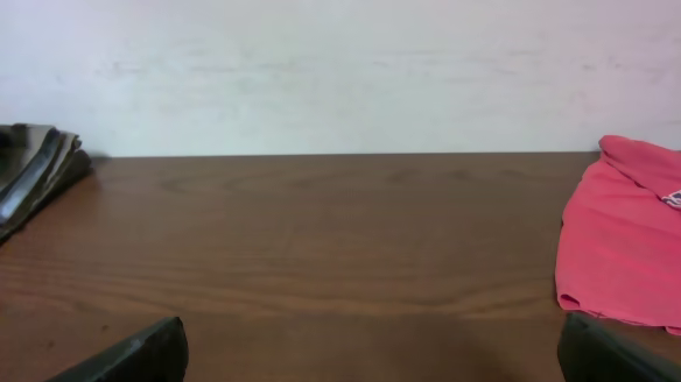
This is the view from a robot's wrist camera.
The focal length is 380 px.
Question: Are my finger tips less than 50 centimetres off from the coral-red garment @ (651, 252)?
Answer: Yep.

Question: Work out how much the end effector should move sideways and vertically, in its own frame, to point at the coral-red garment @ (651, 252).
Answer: Right by 26.7 centimetres, down by 11.5 centimetres.

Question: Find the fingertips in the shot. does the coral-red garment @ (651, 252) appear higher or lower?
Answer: Higher.

